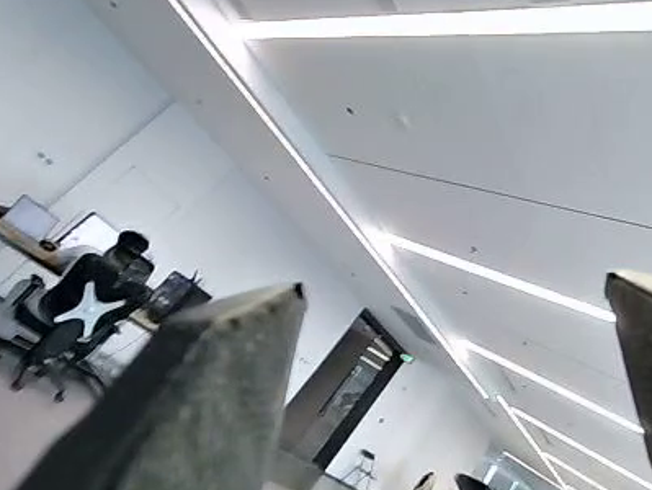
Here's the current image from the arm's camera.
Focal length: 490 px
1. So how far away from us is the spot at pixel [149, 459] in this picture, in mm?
60
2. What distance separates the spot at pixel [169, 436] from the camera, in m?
0.064
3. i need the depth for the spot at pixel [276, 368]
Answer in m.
0.090
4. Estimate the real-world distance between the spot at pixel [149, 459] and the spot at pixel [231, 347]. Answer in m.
0.019
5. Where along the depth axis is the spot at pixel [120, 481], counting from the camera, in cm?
5.7
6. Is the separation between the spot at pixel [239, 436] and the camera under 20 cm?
yes
